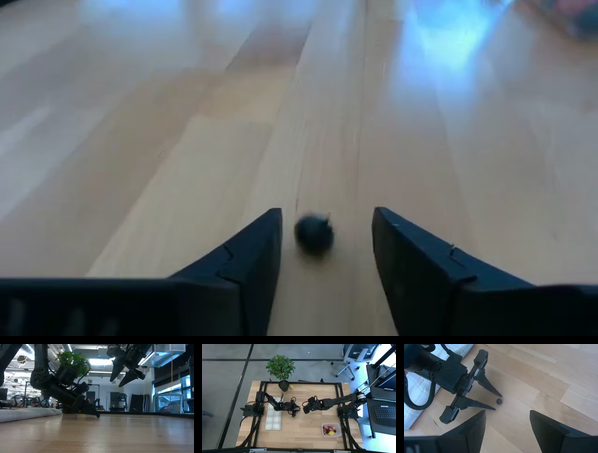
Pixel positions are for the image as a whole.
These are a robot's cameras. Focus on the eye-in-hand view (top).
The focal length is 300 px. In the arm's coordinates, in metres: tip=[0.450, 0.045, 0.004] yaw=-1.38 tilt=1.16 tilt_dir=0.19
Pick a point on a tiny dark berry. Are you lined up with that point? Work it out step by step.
Tiny dark berry: pixel (315, 233)
Spot straight below the gripper: (329, 228)
Error right in the picture: about -0.005 m
Error up in the picture: about -0.002 m
Picture right, in the arm's axes = (cos(yaw), sin(yaw)) = (cos(-1.38), sin(-1.38)) = (0.190, -0.982)
Picture up, in the arm's axes = (-sin(yaw), cos(yaw)) = (0.982, 0.190)
Move = error right * picture right + error up * picture up = -0.005 * (0.190, -0.982) + (-0.002) * (0.982, 0.190) = (-0.003, 0.005) m
Target = tip + move = (0.450, 0.045) + (-0.003, 0.005) = (0.447, 0.050) m
Length of the move = sqrt((-0.003)^2 + 0.005^2) = 0.006 m
Lined up (within 0.02 m)? 0.006 < 0.02, so yes
